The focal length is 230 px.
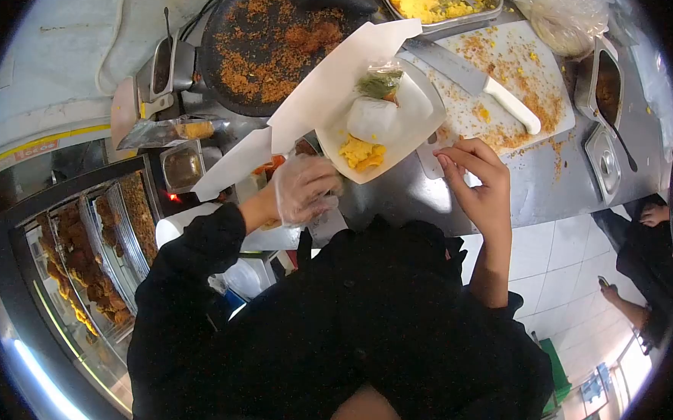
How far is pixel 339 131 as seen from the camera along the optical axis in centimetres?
40.8

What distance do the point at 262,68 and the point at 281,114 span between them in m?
0.203

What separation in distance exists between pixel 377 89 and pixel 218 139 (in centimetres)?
43.4

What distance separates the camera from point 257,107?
36.5cm

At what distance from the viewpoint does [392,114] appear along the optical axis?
0.340 meters

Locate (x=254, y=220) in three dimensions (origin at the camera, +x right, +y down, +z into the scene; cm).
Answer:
(-12.6, 1.6, 34.4)

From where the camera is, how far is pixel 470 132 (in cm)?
34.2

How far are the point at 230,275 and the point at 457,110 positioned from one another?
0.698 metres

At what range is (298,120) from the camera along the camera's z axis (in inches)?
11.84

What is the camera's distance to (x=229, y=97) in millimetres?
379

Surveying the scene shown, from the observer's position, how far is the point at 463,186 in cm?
22.7

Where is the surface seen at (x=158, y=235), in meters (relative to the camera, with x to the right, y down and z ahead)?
(-0.397, 0.059, 0.408)

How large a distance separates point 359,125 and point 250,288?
52.7 centimetres

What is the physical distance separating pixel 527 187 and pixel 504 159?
0.078 meters

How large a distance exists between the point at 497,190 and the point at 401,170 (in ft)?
0.741

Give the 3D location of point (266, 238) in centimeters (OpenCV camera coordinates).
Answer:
(-21.2, 8.9, 68.4)

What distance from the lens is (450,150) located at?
0.755 ft

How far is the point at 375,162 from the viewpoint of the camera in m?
0.395
